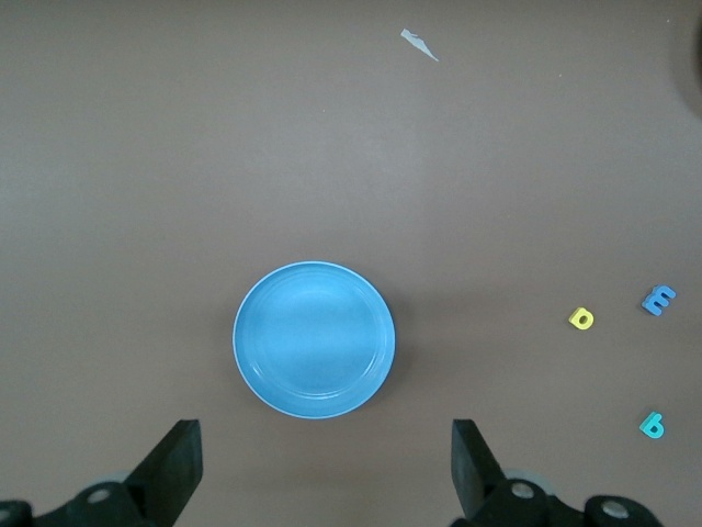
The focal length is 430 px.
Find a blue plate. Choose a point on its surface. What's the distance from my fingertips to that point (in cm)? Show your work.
Where the fingertips would meet: at (327, 429), depth ≈ 16.4 cm
Blue plate: at (313, 339), depth ≈ 53.9 cm
Forward = object depth − fingertip depth = 53.9 − 16.4 = 37.5 cm
Right of the fingertips ≈ -4.2 cm
Down from the fingertips ≈ 2.8 cm
Straight-line distance = √(forward² + right² + down²) = √(37.5² + (-4.2)² + 2.8²) = 37.8 cm
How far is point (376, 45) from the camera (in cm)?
50.1
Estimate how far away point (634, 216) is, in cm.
52.3
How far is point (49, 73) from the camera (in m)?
0.50
